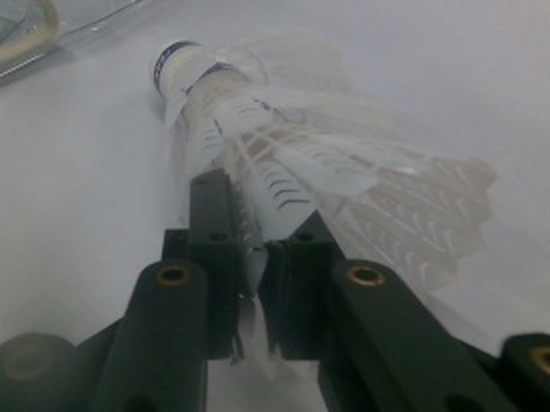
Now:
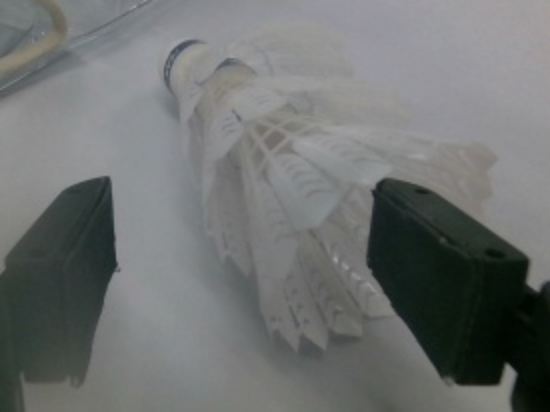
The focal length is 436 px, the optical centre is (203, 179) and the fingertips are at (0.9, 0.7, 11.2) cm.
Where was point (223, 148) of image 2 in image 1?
[205, 158]
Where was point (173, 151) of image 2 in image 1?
[159, 156]
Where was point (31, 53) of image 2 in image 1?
[19, 46]
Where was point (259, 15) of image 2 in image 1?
[259, 16]
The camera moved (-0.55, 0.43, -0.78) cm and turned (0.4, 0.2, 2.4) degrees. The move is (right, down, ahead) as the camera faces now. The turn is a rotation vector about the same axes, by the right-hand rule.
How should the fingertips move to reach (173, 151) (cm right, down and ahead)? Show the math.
Same point in image 1: (159, 156)
Lens distortion: small
Without the rotation = (159, 156) rotated by (-0.4, -0.2, -2.4) degrees = (157, 161)
Parallax in x = 157 − 173 = -16 px
Pixels from centre = 157 − 203 = -46 px
Depth = (focal length × move right − pixels from centre × move ahead) ÷ parallax = (436 × (-0.55) − (-46) × (-0.78)) ÷ (-16) = (-239.8 − 35.88) ÷ (-16) = -275.68 ÷ (-16) = 17.2 cm
Right of the camera = (x − centre x) × depth ÷ focal length = (173 − 203) × 17.2 ÷ 436 = -1.2 cm
Down from the camera = (y − centre y) × depth ÷ focal length = (151 − 179) × 17.2 ÷ 436 = -1.1 cm
From the fingertips = (right, down, depth) − fingertips = (-1.2, -1.1, 17.2) − (0.9, 0.7, 11.2) = (-2.1, -1.8, 6.0) cm
Between the fingers? no
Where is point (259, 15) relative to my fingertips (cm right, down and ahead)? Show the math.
Same point in image 1: (259, 16)
Lens distortion: small
Without the rotation = (259, 16) rotated by (-0.4, -0.2, -2.4) degrees = (251, 17)
Parallax in x = 251 − 259 = -8 px, too small to triangulate
Depth by eye ≈ 22.0 cm
Right of the camera = (x − centre x) × depth ÷ focal length = (259 − 203) × 22.0 ÷ 436 = 2.8 cm
Down from the camera = (y − centre y) × depth ÷ focal length = (15 − 179) × 22.0 ÷ 436 = -8.3 cm
From the fingertips = (right, down, depth) − fingertips = (2.8, -8.3, 22.0) − (0.9, 0.7, 11.2) = (1.9, -9.0, 10.8) cm
Between the fingers? no
